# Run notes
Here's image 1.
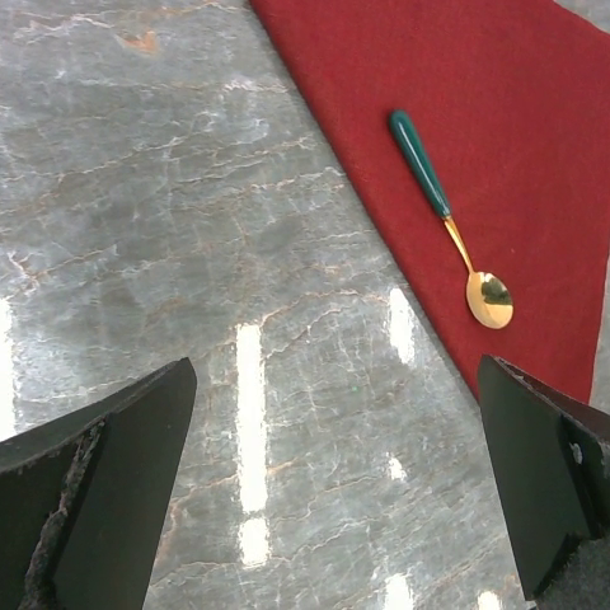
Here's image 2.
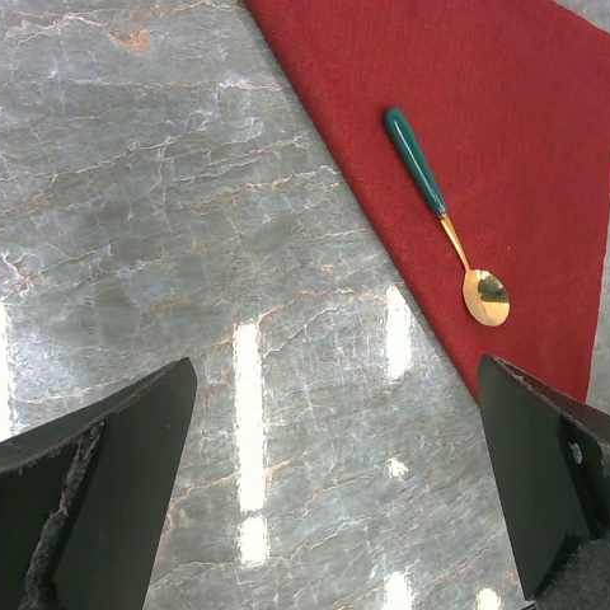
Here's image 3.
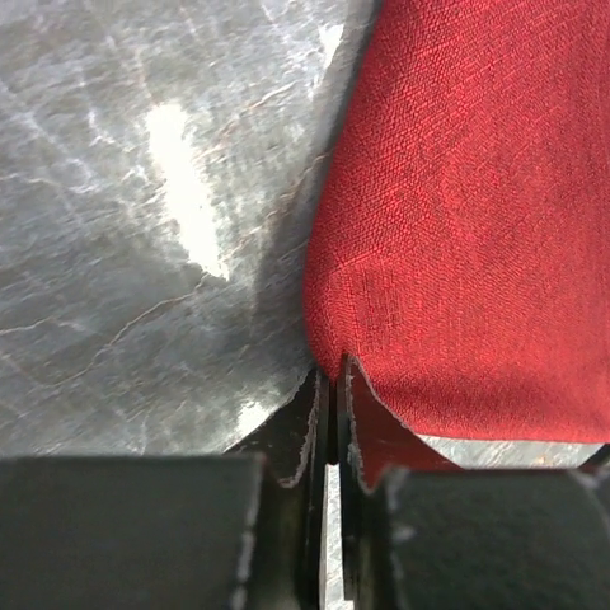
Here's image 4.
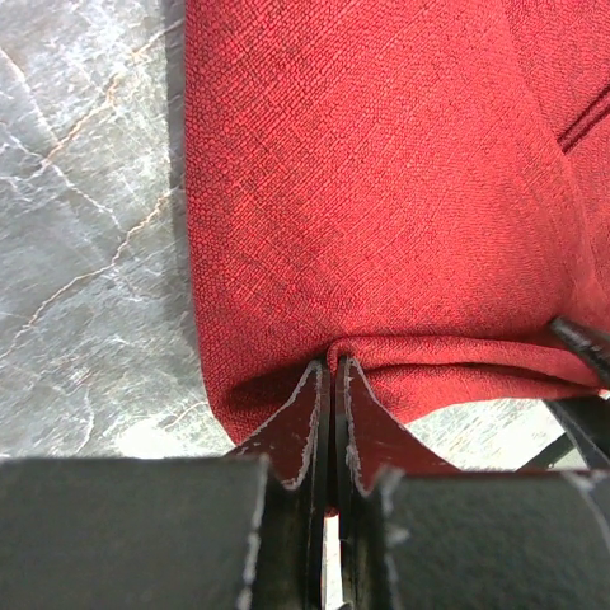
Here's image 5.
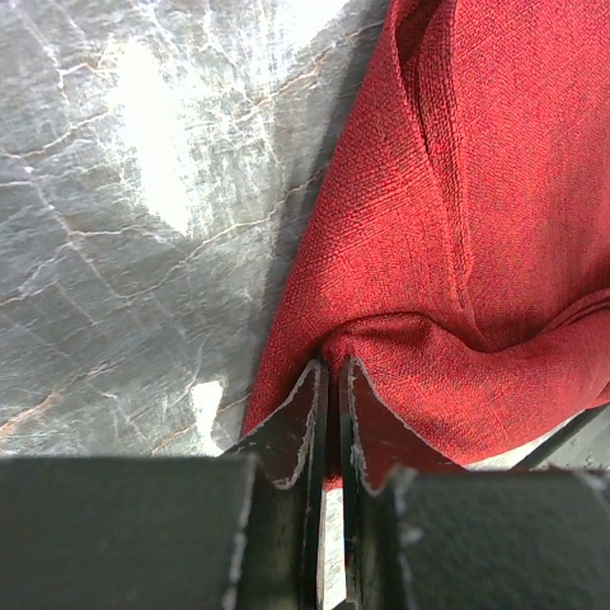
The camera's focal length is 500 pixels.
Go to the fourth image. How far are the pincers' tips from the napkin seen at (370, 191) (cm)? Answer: Close to 5.3 centimeters.
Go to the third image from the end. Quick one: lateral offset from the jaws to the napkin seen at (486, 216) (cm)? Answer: It's 5.1 centimeters to the right.
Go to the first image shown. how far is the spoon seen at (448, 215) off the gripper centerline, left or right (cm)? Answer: It comes to 8.3 centimeters to the right.
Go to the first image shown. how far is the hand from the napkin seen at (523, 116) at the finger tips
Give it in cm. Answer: 35.6 centimeters from the fingertips.
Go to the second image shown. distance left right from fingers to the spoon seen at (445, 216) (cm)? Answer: Around 8.1 centimeters to the right.
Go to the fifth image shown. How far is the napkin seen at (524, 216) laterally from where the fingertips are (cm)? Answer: Approximately 7.4 centimeters to the right.
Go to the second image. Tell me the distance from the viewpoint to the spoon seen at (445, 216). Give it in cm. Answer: It's roughly 37.5 centimeters from the lens.
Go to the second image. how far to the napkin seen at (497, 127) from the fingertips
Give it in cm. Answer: approx 33.0 centimeters
